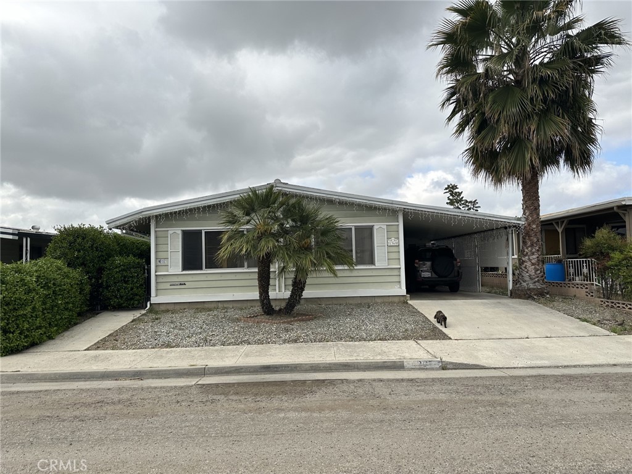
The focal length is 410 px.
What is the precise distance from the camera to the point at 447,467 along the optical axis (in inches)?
134

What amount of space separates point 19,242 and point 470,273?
57.0ft

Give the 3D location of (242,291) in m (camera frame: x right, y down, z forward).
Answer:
(-2.10, 1.54, 11.72)

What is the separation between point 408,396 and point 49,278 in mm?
7620

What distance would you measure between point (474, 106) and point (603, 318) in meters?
6.42

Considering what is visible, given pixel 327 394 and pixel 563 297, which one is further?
pixel 563 297

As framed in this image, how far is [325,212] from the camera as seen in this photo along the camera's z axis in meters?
11.9

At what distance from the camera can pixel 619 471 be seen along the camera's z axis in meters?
3.31

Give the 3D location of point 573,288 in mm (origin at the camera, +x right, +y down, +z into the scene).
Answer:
(7435, 1490, 11898)

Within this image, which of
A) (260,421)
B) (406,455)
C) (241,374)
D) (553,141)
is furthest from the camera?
(553,141)

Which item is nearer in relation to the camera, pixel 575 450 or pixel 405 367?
pixel 575 450

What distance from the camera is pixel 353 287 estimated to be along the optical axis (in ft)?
38.8

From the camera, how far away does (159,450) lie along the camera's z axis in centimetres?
385

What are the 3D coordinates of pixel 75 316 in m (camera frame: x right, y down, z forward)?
(-5.69, 1.89, 9.73)

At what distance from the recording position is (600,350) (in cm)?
733

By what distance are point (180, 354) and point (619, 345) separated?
8.11m

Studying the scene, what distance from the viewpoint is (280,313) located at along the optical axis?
32.9 feet

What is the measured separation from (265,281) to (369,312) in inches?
112

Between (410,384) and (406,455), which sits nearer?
(406,455)

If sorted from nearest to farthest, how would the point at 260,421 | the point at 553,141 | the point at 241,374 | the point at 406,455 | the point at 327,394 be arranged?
the point at 406,455 → the point at 260,421 → the point at 327,394 → the point at 241,374 → the point at 553,141

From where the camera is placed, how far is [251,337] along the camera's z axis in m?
8.45

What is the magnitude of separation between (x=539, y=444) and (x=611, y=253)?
9.30 metres

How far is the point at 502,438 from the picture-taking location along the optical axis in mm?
3943
